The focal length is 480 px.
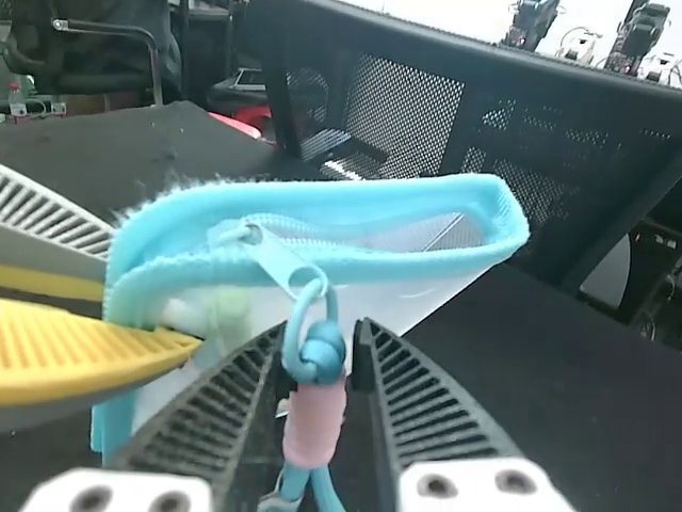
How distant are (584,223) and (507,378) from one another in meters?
0.203

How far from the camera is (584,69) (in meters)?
0.397

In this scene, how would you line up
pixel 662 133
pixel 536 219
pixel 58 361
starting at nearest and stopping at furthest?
pixel 58 361 < pixel 662 133 < pixel 536 219

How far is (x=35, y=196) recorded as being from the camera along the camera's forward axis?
15.4cm

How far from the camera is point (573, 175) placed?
44.9cm

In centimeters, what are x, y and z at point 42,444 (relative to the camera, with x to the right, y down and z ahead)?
(-15.7, 10.4, 26.0)

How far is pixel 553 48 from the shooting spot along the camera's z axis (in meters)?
1.337

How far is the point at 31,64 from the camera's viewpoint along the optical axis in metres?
1.520

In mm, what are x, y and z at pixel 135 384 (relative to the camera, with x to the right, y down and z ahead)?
(-52, 35, 126)

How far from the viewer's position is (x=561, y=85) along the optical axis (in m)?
0.402

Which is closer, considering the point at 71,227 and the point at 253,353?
the point at 253,353

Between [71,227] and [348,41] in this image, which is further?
[348,41]

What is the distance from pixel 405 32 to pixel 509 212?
0.336 meters

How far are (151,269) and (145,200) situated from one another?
0.372m

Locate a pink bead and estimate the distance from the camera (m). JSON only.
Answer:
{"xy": [315, 411], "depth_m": 0.135}

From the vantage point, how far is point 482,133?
0.473 metres

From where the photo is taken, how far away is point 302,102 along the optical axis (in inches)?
23.05

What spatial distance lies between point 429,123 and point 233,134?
257mm
